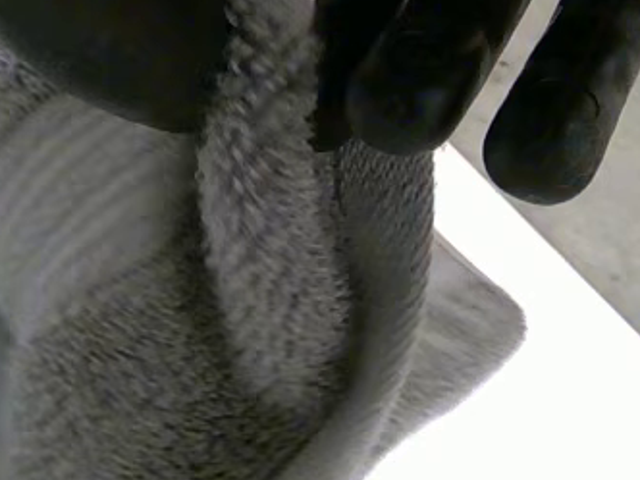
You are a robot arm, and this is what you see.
<question>I'd like the distance from the camera to pixel (625,274). Roughly is fine.</question>
<answer>61 cm</answer>
<question>How far off is pixel (577,286) from whoever took this picture? Roughly is fine.</question>
<answer>59 cm</answer>
<question>Depth to pixel (625,371), please. Roughly is fine.</question>
<answer>52 cm</answer>
<question>the depth at pixel (583,299)? Roughly is fine.</question>
<answer>58 cm</answer>
<question>Please tell me the depth of pixel (455,189) as seen from the camera. Roughly is fine.</question>
<answer>57 cm</answer>
<question>Please tell me the depth of pixel (617,141) as seen from the camera. Roughly is fine.</question>
<answer>59 cm</answer>
<question>From the viewpoint of this shot, is pixel (594,305) under 30 cm away?</question>
<answer>no</answer>
